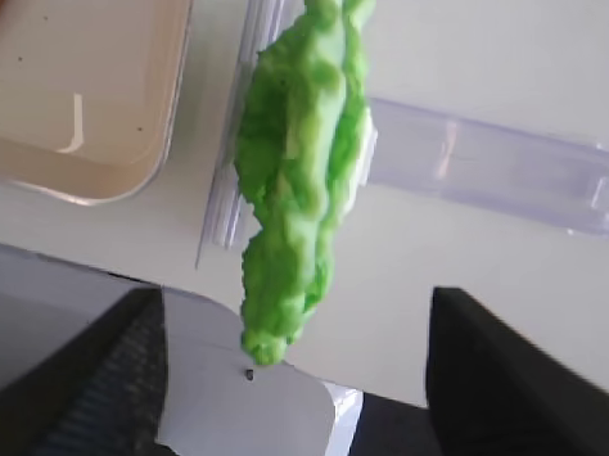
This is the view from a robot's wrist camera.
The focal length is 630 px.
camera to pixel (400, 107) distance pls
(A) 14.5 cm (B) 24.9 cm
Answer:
B
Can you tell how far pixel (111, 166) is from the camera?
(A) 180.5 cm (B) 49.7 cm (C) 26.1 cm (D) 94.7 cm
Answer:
C
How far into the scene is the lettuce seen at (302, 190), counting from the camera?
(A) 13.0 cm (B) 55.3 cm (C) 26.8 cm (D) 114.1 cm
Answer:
A
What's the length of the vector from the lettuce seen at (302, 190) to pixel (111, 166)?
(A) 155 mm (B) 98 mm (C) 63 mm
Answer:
A
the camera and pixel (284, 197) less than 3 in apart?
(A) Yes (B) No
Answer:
B
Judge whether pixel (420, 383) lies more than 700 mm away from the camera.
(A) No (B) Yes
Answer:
A
